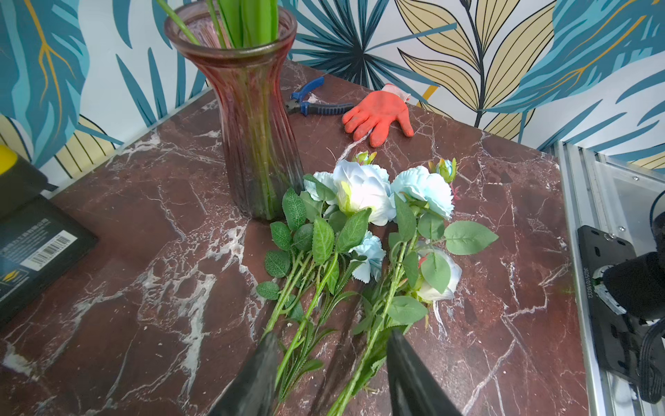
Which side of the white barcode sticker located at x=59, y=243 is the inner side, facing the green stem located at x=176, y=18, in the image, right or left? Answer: right
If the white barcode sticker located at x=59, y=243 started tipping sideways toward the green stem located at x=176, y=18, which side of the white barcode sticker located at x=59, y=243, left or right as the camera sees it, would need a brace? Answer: right
